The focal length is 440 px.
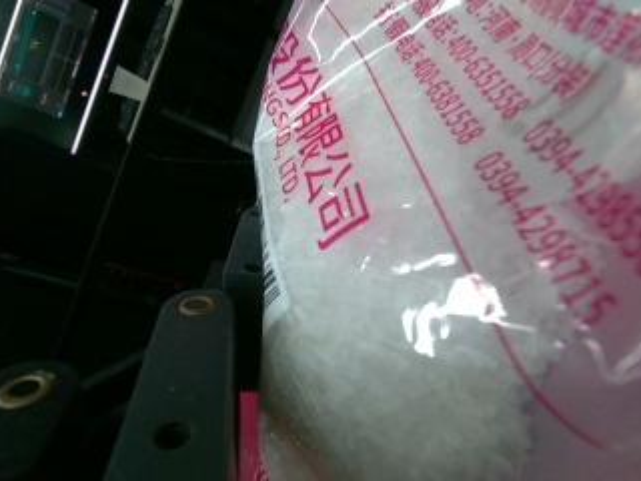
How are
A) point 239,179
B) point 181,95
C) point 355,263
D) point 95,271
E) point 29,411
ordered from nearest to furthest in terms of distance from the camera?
point 29,411
point 355,263
point 95,271
point 181,95
point 239,179

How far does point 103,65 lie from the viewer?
1.397m

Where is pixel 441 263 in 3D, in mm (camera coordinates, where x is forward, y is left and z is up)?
(68, -19, -4)

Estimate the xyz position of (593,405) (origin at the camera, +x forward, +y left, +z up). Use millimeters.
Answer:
(55, -34, -21)

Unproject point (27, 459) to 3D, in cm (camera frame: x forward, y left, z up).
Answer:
(4.8, 3.3, -2.5)

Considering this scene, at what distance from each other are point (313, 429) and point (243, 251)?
0.138 feet

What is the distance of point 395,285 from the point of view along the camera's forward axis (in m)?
0.070

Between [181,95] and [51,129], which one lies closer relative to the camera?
[51,129]

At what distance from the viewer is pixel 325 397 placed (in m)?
0.069

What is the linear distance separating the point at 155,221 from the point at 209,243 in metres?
0.242

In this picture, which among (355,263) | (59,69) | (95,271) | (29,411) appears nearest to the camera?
(29,411)

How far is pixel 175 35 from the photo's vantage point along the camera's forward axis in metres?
1.074

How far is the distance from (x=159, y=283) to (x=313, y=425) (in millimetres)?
1961

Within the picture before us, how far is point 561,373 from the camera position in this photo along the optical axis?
56mm

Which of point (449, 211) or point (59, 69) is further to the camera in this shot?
point (59, 69)

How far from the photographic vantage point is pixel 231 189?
1992 mm

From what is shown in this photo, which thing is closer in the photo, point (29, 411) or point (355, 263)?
point (29, 411)

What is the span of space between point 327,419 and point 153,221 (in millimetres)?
1863

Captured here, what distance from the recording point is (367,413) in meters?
0.065

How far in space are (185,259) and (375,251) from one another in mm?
1919

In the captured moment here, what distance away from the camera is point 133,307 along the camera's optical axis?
141.8cm

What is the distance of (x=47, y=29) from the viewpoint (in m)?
1.336
